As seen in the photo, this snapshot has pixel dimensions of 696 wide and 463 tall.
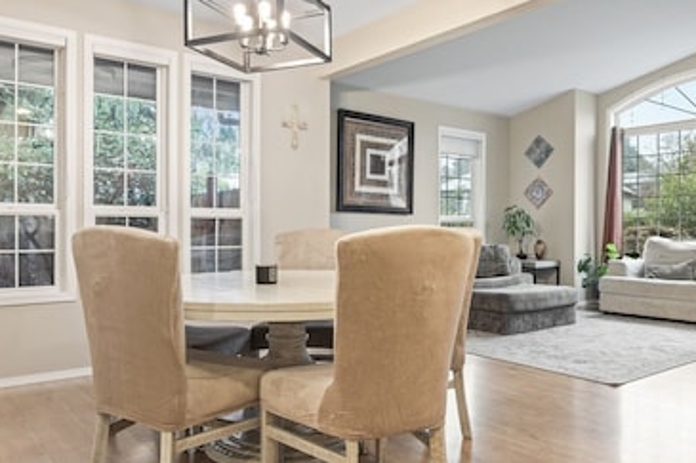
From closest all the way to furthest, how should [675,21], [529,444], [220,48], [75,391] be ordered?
1. [529,444]
2. [75,391]
3. [220,48]
4. [675,21]

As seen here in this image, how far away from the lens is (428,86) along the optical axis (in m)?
6.65

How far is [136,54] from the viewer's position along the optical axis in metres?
4.15

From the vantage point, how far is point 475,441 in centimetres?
264

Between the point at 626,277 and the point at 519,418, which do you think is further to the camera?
the point at 626,277

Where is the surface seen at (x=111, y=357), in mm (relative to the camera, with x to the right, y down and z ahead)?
(-791, 423, 1944)

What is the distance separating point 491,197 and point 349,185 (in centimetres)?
259

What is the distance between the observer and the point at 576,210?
7421 millimetres

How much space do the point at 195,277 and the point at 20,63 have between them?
2000mm

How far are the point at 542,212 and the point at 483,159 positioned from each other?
1.07 m

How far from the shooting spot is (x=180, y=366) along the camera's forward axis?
5.98 ft

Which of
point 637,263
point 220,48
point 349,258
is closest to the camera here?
point 349,258

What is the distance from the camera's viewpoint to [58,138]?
3895 millimetres

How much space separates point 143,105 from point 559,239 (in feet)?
17.9

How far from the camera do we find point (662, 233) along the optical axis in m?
7.28

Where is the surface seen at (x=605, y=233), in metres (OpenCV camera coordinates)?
(3.39, 0.03, 7.62)

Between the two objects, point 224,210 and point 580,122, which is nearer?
point 224,210

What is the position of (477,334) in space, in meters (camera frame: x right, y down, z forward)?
(1.22, 0.97, 5.43)

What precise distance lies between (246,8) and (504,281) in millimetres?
4396

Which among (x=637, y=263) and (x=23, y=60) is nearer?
(x=23, y=60)

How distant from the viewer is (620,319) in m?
6.37

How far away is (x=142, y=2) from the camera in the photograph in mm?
4143

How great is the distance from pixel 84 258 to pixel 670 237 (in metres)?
7.19
